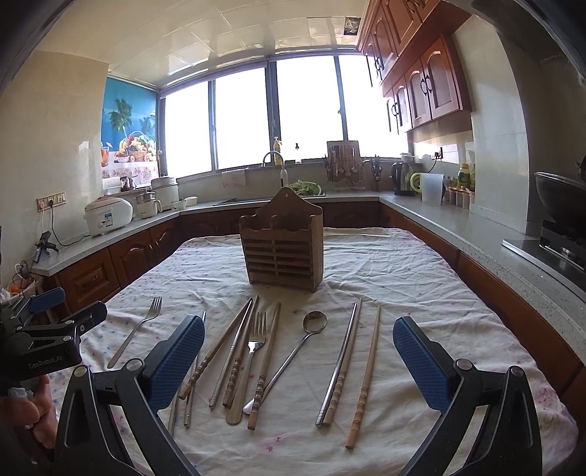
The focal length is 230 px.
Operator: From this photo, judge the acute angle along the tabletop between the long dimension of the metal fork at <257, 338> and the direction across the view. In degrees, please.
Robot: 87
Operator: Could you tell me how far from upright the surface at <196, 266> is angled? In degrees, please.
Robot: 90
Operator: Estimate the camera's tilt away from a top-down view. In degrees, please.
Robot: 74
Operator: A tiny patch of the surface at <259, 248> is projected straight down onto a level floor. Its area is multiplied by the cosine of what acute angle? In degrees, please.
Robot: 89
